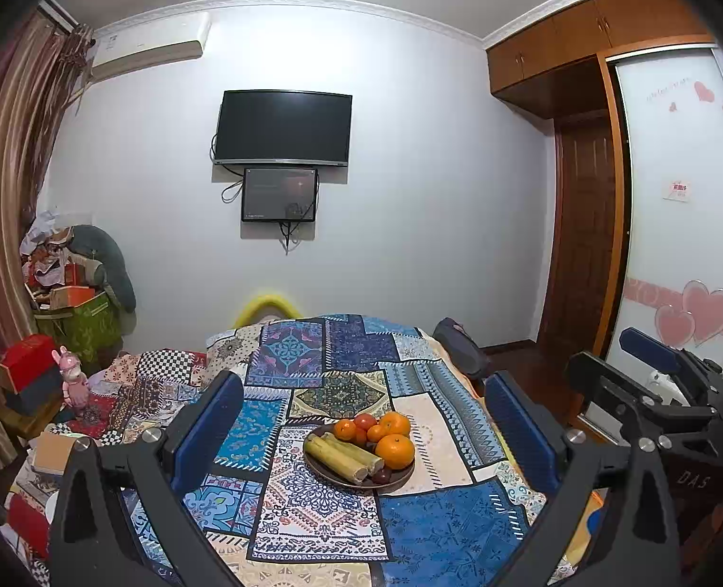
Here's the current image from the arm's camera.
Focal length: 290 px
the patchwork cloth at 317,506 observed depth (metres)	0.3
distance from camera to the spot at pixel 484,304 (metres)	2.0
